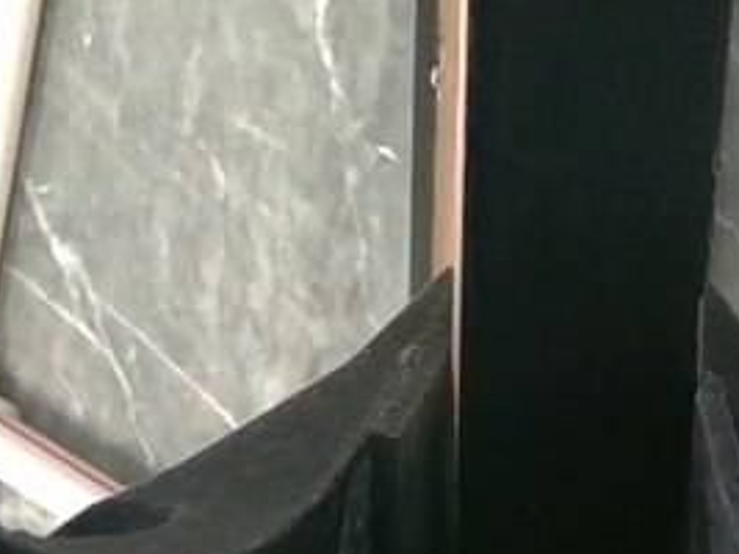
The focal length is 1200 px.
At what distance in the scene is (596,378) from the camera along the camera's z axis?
10.0cm

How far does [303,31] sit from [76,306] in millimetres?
189

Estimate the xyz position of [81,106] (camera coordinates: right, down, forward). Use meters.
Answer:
(-0.122, -0.075, 0.553)

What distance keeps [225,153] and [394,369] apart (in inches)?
16.34

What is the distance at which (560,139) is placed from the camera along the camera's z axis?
0.090 metres

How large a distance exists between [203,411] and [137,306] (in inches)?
2.18

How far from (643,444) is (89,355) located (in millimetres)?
515

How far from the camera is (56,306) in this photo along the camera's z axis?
1.959ft

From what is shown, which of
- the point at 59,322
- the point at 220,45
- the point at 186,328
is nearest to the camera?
the point at 220,45

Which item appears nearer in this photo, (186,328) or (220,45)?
(220,45)

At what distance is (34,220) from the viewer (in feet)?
1.935

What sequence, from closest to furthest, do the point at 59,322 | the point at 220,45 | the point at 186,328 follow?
1. the point at 220,45
2. the point at 186,328
3. the point at 59,322

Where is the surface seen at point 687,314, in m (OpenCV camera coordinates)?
(0.026, 0.003, 0.098)

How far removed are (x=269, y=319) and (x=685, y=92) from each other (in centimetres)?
44.4

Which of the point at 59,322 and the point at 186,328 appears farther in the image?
the point at 59,322

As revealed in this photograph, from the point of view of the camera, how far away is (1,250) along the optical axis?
60.4 centimetres

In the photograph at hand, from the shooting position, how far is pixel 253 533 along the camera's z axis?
0.239 feet

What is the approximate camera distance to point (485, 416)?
0.101 meters

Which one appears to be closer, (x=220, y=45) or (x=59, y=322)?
(x=220, y=45)

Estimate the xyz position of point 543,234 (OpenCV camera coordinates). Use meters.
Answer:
(0.014, -0.003, 0.094)

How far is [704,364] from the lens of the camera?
105 millimetres

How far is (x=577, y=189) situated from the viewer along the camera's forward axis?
9.2 cm
